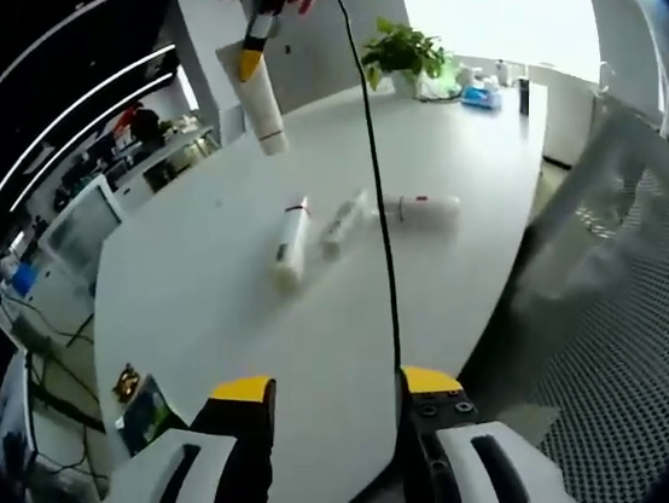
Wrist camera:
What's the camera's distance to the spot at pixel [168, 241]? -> I'd say 20 in.
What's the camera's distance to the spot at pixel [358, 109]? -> I'd say 35 in.
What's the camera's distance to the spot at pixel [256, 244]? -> I'd say 16 in.
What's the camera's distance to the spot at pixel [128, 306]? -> I'd say 15 in.
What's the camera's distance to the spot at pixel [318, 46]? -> I'd say 92 in.
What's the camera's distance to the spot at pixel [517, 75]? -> I'd say 38 in.
